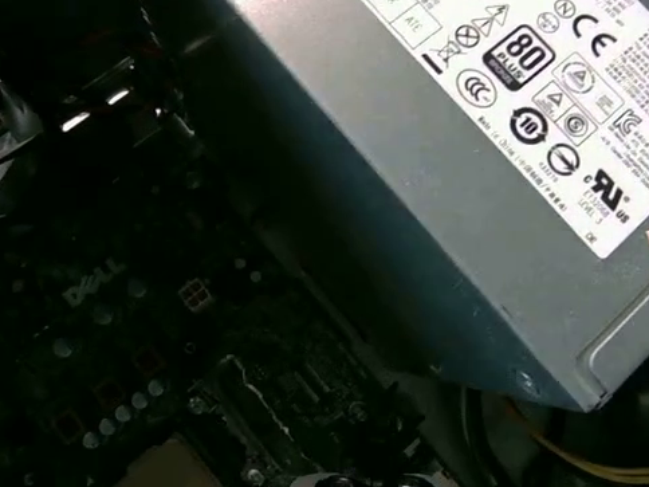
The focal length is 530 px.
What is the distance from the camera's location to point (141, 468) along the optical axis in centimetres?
20.3

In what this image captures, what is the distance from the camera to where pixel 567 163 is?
0.09m

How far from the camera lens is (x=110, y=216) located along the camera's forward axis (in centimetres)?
22.5

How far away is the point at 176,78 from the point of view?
0.620 feet

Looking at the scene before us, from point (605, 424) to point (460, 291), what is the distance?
19.1 cm

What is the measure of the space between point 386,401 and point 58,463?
0.13 meters

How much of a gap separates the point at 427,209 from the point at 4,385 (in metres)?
0.20

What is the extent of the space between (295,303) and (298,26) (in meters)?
0.15

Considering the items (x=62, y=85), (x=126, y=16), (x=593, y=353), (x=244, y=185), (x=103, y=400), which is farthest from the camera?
(x=244, y=185)

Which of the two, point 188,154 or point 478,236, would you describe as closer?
point 478,236

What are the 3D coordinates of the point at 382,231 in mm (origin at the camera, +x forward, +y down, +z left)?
(108, -2, -12)

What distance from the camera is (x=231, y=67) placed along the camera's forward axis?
120 mm

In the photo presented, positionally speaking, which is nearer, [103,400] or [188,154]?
[103,400]

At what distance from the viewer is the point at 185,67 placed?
0.16 metres

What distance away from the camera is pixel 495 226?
0.09m

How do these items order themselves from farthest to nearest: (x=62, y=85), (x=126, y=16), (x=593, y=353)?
1. (x=62, y=85)
2. (x=126, y=16)
3. (x=593, y=353)

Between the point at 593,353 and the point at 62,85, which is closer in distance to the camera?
the point at 593,353

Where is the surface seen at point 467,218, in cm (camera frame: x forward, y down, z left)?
(8.8, -0.4, -2.4)

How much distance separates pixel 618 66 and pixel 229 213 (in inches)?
6.51

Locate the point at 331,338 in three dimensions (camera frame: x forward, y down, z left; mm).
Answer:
(224, 40, -3)

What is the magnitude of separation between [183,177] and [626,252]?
0.18m

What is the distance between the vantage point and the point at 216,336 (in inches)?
8.60

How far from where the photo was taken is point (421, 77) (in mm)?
92
